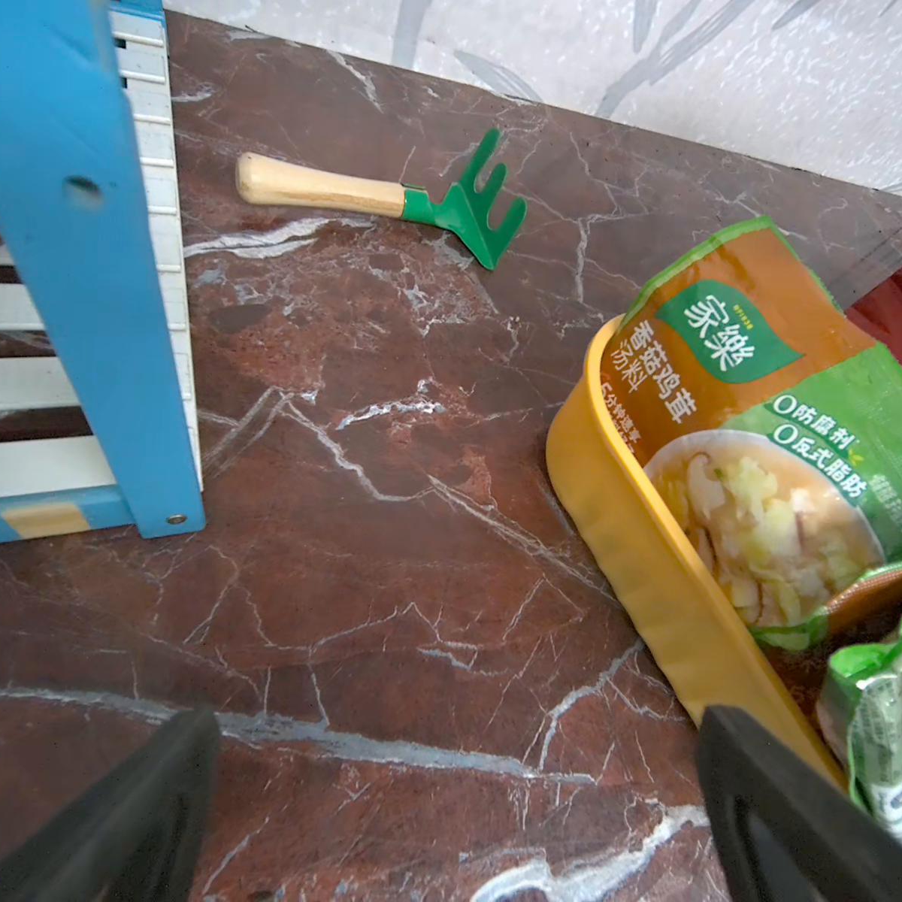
### alignment move for the bag near [797, 452]? Measure in cm. Count right and down as positive.
[+11.3, -1.1]

### how much sideways and how much vertical for the gripper to target the small green rake near [270, 180]
Measure in cm. Use signs: + is right and down.
[-9.3, -8.6]

### What's the remaining forward stroke to the green packet near [897, 687]? Measure in cm.
2.8

### Is the gripper currently to the right of the yellow tray near [716, 668], so that it must move left?
nope

### Lateral offset direction of the green packet near [897, 687] relative to the TCP: left or right?
right

